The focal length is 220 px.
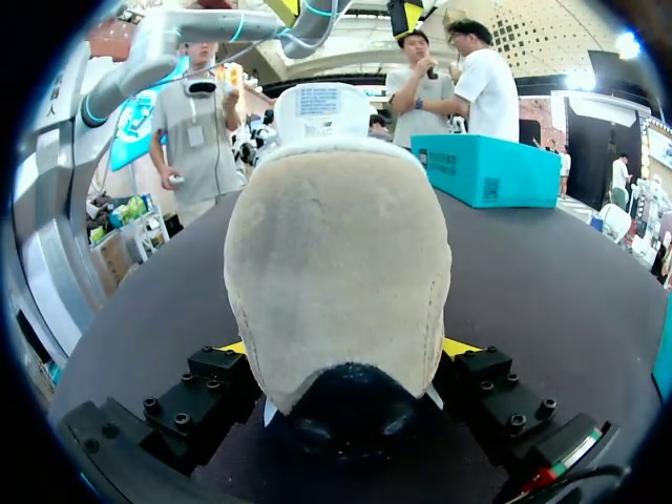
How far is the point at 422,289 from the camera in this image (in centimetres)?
6.0

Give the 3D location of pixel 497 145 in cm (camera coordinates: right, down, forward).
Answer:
(26.8, -20.7, 30.1)

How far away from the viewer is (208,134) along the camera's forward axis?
2.504 feet

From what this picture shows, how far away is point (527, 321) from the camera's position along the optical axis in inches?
5.07

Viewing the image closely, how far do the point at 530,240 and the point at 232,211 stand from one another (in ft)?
2.049

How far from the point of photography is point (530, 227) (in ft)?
0.914

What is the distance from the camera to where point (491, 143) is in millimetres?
299

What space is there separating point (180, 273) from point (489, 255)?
40.1 cm

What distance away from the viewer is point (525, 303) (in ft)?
0.478

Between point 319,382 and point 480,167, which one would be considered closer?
point 319,382

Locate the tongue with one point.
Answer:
(317, 105)

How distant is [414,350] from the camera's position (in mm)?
60

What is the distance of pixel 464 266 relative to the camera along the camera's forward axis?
0.677ft

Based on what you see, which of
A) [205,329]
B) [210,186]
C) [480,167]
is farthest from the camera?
[210,186]

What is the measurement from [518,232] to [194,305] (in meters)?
0.432

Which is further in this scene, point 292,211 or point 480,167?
point 480,167

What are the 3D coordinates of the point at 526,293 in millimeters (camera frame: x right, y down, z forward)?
(164, 33, 156)

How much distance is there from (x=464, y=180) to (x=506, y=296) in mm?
303
